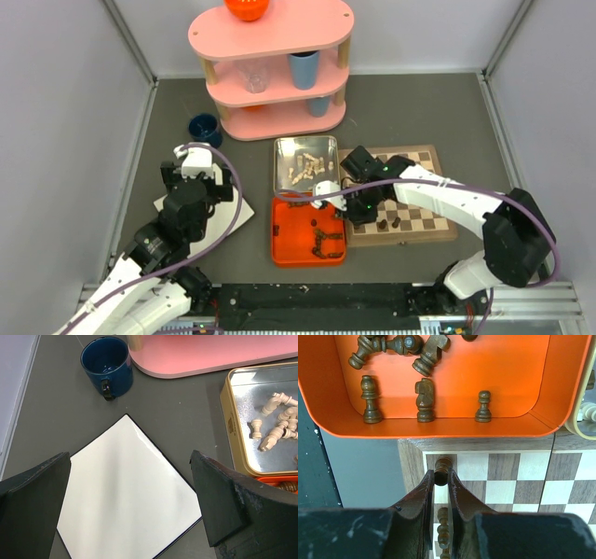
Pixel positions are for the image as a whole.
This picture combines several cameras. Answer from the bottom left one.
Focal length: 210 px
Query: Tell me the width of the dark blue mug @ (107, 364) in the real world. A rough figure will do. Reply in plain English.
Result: The breadth of the dark blue mug @ (107, 364) is about 8 centimeters.
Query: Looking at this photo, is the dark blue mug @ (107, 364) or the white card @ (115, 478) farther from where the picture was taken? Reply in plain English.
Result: As for the dark blue mug @ (107, 364) and the white card @ (115, 478), the farther away is the dark blue mug.
